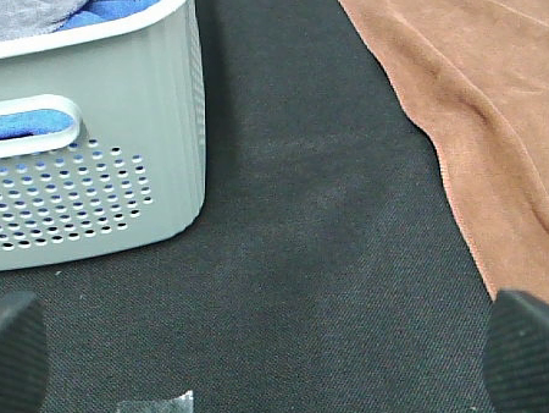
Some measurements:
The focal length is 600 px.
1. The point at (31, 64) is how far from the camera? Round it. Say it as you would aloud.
Twenty-eight centimetres
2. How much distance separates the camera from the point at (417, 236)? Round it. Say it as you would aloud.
Forty-four centimetres
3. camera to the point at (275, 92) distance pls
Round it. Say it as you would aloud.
Fifty-three centimetres
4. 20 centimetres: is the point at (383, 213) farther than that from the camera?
Yep
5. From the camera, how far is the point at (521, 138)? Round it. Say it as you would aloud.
Forty-nine centimetres
